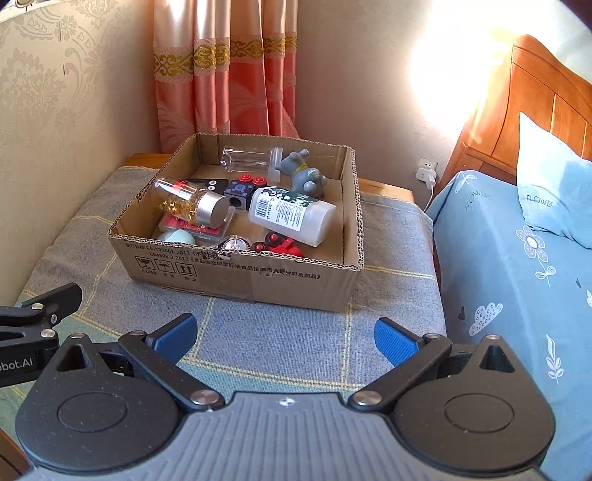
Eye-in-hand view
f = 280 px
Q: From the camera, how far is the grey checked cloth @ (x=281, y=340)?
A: 26.5 centimetres
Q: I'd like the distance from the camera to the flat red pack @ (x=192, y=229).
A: 31.6 centimetres
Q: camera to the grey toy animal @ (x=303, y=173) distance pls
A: 35.3 centimetres
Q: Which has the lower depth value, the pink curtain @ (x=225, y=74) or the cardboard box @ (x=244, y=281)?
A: The cardboard box
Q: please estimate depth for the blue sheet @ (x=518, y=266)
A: 51.9 centimetres
